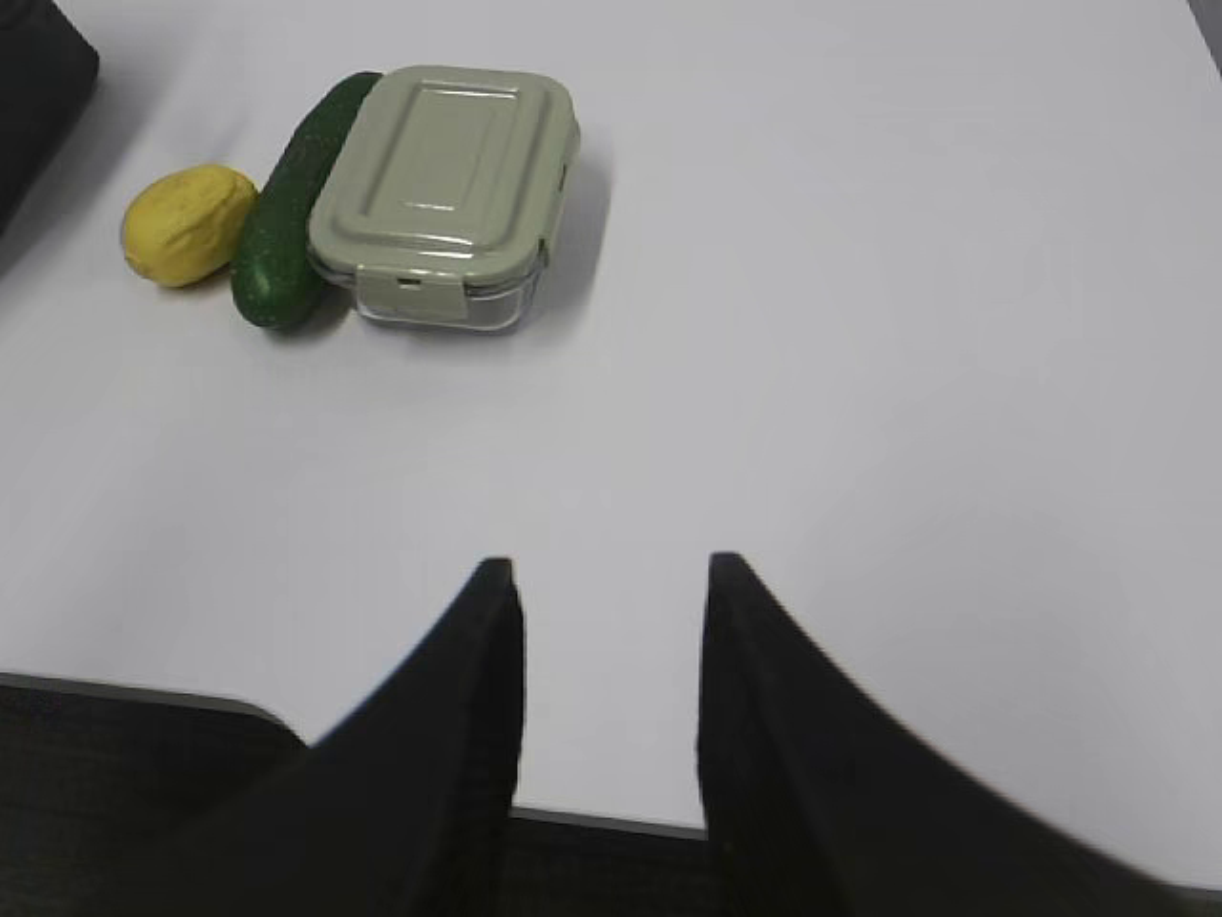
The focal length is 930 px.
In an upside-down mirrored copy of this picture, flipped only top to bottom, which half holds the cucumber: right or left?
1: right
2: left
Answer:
2
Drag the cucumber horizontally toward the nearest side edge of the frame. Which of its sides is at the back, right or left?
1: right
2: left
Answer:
1
